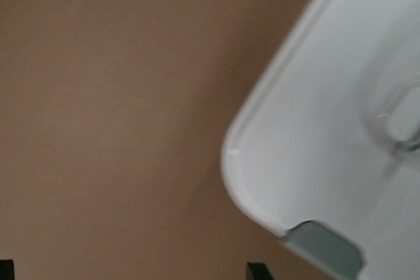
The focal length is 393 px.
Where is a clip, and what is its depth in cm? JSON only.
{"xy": [325, 248], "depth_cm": 31.4}
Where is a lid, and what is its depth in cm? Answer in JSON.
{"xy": [335, 119], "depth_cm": 30.1}
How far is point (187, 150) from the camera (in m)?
0.33
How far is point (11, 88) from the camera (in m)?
0.34
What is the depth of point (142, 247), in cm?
35.2
